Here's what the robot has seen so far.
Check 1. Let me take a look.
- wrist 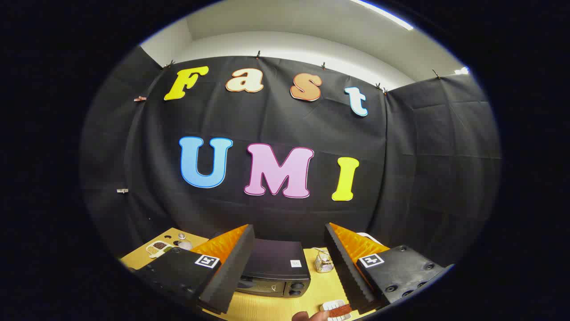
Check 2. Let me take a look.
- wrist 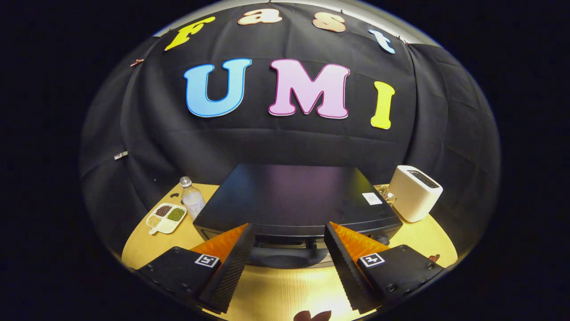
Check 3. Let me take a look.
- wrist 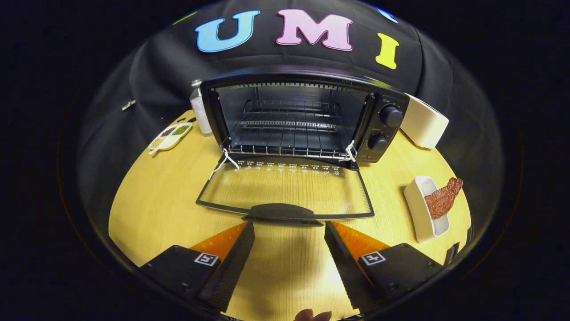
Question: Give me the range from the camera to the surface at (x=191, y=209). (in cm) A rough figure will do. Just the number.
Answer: 21

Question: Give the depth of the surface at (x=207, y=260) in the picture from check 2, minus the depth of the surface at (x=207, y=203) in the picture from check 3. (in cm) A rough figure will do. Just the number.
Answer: -13

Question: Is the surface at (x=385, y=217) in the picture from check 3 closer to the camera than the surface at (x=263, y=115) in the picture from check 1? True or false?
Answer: True.

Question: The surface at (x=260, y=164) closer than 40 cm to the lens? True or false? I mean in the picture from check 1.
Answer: False.

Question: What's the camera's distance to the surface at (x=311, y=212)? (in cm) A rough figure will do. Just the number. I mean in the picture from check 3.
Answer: 19

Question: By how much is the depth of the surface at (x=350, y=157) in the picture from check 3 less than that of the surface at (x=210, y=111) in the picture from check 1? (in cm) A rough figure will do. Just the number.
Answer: 48

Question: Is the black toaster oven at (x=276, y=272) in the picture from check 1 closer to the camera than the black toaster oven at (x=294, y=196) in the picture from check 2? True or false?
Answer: False.

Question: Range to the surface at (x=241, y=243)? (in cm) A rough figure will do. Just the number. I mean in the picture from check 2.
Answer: 10

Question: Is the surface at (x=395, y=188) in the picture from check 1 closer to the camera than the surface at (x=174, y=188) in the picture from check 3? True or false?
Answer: False.

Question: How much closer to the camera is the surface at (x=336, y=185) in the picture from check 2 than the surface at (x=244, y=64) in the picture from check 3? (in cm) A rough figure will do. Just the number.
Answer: 21

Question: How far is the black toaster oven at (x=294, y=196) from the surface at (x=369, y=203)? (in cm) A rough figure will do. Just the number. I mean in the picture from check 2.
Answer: 13

